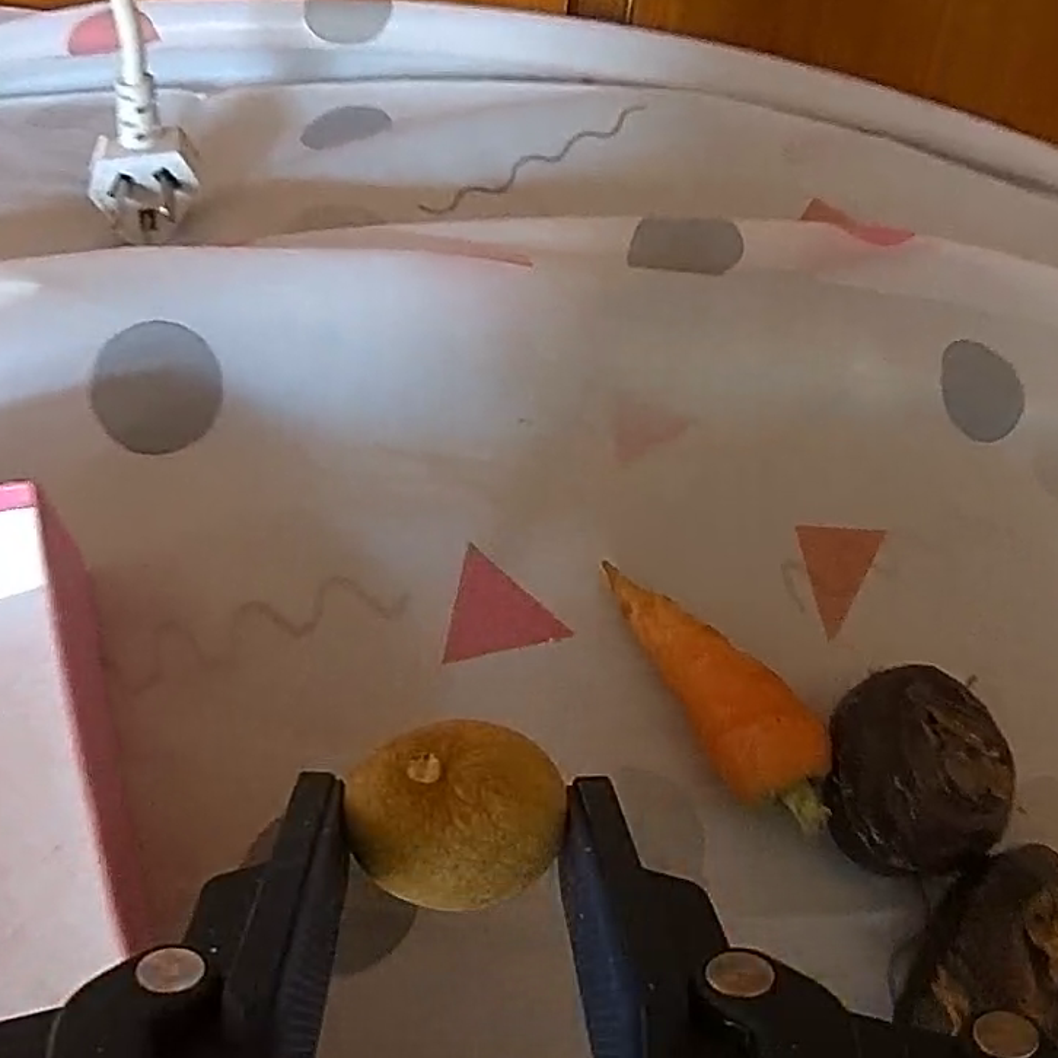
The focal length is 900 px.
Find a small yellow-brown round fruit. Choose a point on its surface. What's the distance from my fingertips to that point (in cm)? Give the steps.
Where the fingertips would meet: at (448, 797), depth ≈ 13.1 cm
Small yellow-brown round fruit: at (453, 812), depth ≈ 10.6 cm
Forward = object depth - fingertip depth = 10.6 - 13.1 = -2.5 cm
Right of the fingertips ≈ 0.1 cm
Down from the fingertips ≈ -0.5 cm
Distance = sqrt(forward^2 + right^2 + down^2) = sqrt((-2.5)^2 + 0.1^2 + (-0.5)^2) = 2.6 cm
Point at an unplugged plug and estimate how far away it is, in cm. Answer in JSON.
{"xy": [145, 185], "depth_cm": 23.3}
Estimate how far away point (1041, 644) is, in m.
0.192
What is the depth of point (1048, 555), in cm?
20.7
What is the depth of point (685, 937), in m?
0.082
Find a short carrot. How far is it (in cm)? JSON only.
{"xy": [727, 688], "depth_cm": 16.4}
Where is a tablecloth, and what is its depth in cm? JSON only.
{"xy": [400, 426], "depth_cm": 20.5}
